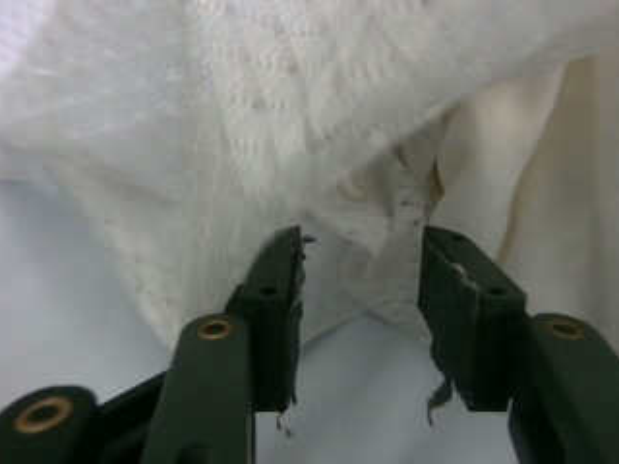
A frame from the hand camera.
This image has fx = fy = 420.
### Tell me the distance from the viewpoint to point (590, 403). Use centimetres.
5.1 cm

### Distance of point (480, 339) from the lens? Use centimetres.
7.2 cm

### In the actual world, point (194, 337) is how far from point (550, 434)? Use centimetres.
5.6 cm

